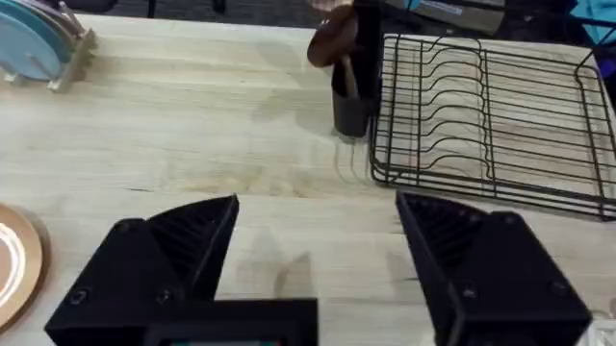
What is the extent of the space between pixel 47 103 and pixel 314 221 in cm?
44.8

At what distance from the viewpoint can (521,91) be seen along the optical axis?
58.8 centimetres

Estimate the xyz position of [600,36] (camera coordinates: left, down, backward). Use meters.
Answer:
(-1.283, -0.590, -1.565)

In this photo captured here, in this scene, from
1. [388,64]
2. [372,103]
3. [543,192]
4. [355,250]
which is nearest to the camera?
[372,103]

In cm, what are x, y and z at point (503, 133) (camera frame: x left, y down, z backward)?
(-30.2, -5.5, -55.5)

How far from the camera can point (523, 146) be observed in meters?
0.546

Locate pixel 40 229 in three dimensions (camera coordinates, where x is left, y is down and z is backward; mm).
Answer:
(358, 81, -464)

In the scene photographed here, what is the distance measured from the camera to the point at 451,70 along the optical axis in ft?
1.965

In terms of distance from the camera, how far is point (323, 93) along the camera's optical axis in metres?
0.568

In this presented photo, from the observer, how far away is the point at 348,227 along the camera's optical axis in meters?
0.483

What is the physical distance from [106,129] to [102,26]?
0.210 metres

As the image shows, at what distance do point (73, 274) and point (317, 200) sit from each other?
325 millimetres

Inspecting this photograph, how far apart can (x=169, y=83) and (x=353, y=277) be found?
1.348ft

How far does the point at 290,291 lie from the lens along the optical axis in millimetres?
447

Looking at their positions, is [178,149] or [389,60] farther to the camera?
[389,60]

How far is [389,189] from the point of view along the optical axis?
0.507 meters

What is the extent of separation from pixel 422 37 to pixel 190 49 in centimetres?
40.3

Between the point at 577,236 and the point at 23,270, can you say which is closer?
the point at 23,270

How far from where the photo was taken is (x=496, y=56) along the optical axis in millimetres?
615

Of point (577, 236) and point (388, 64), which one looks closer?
point (577, 236)

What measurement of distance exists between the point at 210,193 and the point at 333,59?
254 millimetres

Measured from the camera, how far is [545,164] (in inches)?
21.02

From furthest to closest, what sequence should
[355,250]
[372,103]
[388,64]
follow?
[388,64]
[355,250]
[372,103]
